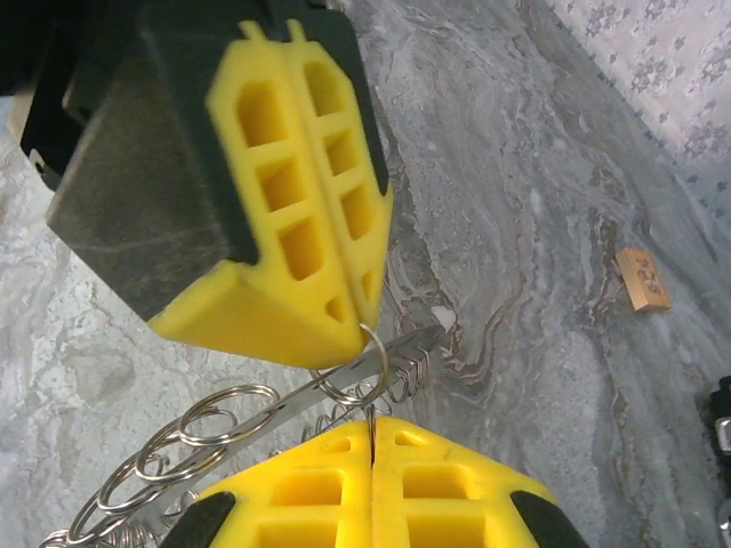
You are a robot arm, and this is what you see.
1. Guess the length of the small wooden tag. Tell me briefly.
Estimated 6.0 centimetres.
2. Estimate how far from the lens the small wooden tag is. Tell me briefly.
Looks like 39.2 centimetres.
